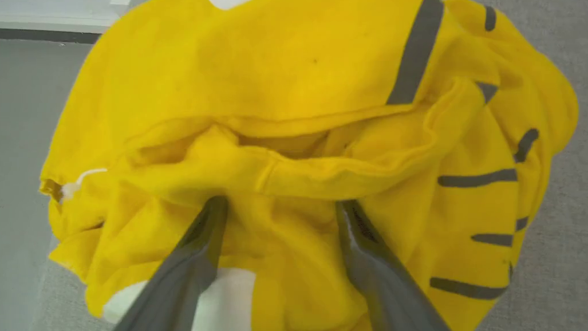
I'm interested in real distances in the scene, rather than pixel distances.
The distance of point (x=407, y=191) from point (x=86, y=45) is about 93 cm.
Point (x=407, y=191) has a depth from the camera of 9 cm.
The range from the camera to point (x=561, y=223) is 13 cm.
